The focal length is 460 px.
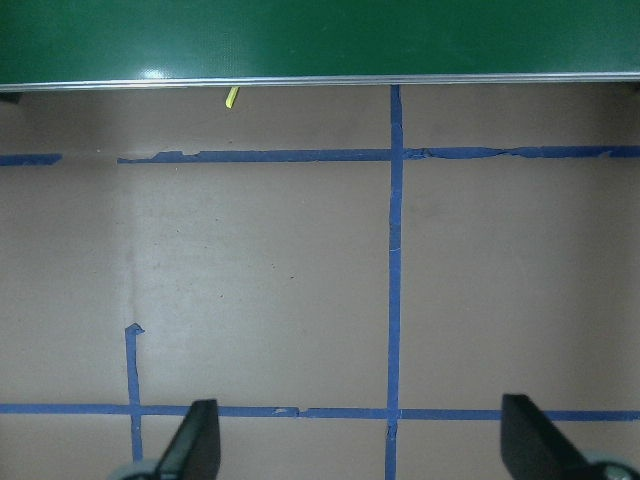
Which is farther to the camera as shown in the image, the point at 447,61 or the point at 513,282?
the point at 513,282

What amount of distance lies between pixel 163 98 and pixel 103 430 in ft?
1.074

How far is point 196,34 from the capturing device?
13.19 inches

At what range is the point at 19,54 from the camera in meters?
0.343

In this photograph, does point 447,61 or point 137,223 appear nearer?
point 447,61

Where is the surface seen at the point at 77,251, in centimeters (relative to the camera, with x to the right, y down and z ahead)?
(-23.2, 1.1, 43.5)

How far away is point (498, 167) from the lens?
408 millimetres

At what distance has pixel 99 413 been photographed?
1.493 feet

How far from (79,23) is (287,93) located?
0.166 meters

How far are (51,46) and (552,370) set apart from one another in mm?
499

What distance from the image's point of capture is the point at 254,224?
0.424 meters

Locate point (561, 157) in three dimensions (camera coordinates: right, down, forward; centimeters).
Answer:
(20.8, -7.2, 40.5)

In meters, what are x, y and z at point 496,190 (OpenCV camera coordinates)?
(0.153, -0.043, 0.411)

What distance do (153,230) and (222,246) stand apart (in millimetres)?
66

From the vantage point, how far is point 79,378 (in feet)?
1.481

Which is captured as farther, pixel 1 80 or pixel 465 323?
pixel 465 323

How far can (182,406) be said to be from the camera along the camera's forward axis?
0.450 m

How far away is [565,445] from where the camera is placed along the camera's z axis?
0.114 meters

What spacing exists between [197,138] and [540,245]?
32.3 centimetres

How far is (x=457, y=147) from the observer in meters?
0.408

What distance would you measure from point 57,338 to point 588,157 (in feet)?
1.704
